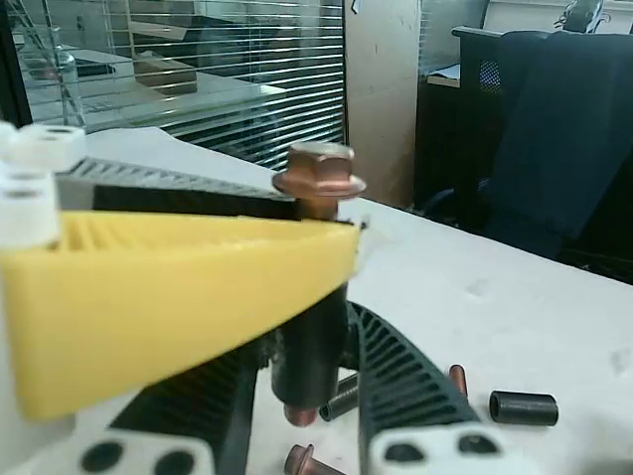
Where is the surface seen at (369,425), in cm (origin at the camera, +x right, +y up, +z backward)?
(1.0, -3.6, -8.5)

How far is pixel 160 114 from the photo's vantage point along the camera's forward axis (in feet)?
3.211

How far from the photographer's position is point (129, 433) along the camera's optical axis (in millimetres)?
78

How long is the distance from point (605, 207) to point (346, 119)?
3.155 feet

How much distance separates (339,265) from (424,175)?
2.163 metres

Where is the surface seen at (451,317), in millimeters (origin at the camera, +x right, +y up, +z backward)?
(110, -65, -363)

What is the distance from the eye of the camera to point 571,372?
0.316 meters

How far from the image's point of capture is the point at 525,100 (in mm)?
492

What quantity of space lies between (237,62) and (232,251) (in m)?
1.146

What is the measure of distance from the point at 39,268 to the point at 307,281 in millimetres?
48

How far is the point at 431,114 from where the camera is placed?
2.080 m

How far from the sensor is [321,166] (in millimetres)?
97

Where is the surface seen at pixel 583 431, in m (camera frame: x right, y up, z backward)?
(0.163, -0.118, -0.270)

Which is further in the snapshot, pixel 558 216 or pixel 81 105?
pixel 81 105

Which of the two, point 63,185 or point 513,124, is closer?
point 63,185

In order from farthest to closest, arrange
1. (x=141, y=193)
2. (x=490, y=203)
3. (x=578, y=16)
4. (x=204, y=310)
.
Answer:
(x=578, y=16), (x=490, y=203), (x=141, y=193), (x=204, y=310)

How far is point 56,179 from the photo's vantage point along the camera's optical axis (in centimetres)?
8.7

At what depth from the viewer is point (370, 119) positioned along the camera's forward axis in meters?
1.582

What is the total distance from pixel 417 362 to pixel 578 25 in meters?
1.361

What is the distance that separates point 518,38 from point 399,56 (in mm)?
1238

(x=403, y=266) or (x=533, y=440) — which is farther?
(x=403, y=266)

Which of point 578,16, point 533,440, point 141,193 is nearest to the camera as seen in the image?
point 141,193

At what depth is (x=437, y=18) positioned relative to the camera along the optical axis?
78.98 inches
